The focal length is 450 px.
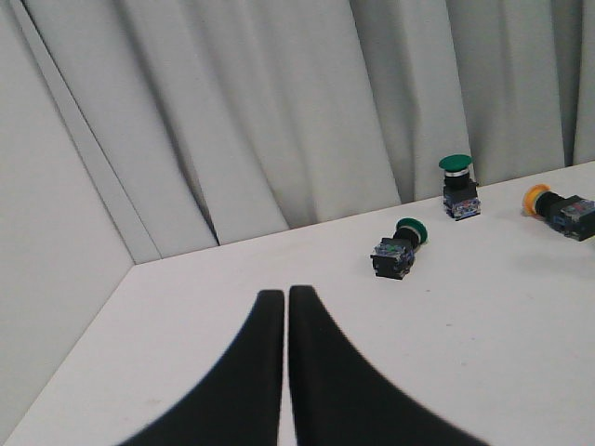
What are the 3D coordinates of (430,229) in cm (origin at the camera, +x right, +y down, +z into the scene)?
(16.6, 3.4, 57.0)

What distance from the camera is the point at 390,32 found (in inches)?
21.94

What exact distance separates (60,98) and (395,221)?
0.47m

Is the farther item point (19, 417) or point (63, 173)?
point (63, 173)

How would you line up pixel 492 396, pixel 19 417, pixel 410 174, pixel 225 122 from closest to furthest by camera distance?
pixel 492 396
pixel 19 417
pixel 225 122
pixel 410 174

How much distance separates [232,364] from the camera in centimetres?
7.9

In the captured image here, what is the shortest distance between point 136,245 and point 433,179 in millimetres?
456

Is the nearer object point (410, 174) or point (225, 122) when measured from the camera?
point (225, 122)

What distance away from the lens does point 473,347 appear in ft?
1.25

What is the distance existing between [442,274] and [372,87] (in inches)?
10.31

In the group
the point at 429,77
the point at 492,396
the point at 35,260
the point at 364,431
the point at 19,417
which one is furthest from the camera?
the point at 429,77

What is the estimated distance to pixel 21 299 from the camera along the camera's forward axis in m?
0.49

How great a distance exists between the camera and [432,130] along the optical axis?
0.60 metres

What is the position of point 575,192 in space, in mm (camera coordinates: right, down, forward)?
(336, -12, 556)

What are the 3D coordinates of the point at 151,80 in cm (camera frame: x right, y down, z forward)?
(-19.5, -16.3, 60.9)

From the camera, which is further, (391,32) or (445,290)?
(391,32)

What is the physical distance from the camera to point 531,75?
566 mm

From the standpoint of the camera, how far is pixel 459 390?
34.7cm

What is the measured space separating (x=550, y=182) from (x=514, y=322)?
27.8 cm

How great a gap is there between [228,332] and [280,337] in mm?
421

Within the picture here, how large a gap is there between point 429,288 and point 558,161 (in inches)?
12.14

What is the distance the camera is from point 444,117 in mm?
595

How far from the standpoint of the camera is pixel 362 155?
62.7 centimetres
